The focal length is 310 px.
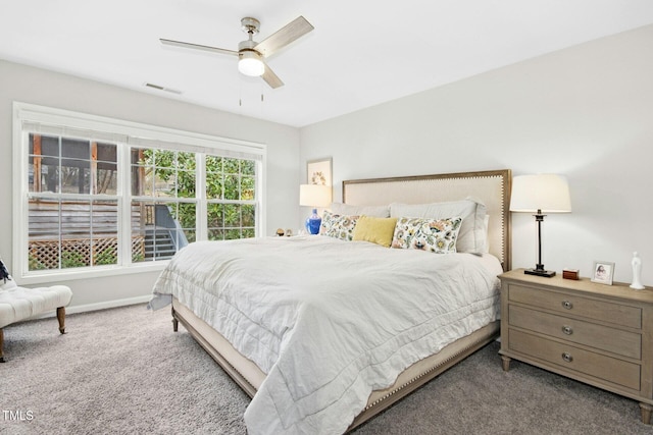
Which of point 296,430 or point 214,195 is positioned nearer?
point 296,430

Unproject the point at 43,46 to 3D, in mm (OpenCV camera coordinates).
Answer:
(-2489, -1507, 2730)

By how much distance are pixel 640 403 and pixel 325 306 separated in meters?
1.94

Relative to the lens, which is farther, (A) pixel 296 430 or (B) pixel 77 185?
(B) pixel 77 185

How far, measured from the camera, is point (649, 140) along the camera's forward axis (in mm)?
2213

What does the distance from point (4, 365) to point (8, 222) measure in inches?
59.4

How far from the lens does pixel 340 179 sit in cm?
462

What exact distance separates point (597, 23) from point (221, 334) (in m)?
3.38

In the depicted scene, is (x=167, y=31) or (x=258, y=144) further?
(x=258, y=144)

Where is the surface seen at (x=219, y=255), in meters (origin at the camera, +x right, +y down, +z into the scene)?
(-0.80, 0.28, 2.32)

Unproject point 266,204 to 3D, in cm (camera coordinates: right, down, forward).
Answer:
(-96, -21, 500)

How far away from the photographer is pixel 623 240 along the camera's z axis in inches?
90.7

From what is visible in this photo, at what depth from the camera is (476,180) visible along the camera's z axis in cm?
305

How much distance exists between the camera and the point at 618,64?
2346mm

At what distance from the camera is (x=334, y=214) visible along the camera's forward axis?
12.4 feet

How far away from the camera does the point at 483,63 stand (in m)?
2.88

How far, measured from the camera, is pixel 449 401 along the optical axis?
6.23 ft

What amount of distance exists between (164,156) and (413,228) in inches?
131

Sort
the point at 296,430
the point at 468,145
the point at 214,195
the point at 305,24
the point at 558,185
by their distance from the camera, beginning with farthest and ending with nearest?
the point at 214,195 > the point at 468,145 > the point at 558,185 > the point at 305,24 > the point at 296,430

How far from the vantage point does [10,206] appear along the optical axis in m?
3.08

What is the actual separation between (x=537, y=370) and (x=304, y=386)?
2.01 m

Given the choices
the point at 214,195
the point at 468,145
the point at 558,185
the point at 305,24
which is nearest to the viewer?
the point at 305,24

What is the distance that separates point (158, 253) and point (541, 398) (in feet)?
13.8
